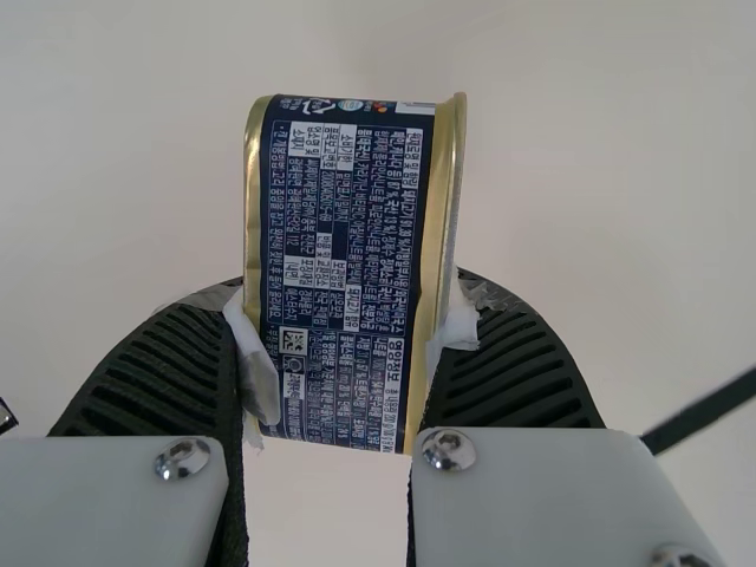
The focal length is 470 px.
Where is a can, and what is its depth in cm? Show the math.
Location: (352, 180)
Opposite edges: (353, 446), (355, 99)
Span in the image = sqrt((355 - 353)^2 + (446 - 99)^2) = 347 px
Actual span ≈ 7.6 cm
Distance from the camera = focal length * actual span / span in the image = 470 * 7.6 / 347 = 10.3 cm
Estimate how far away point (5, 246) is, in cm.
27.9
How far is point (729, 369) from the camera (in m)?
0.320
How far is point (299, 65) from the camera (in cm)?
28.1
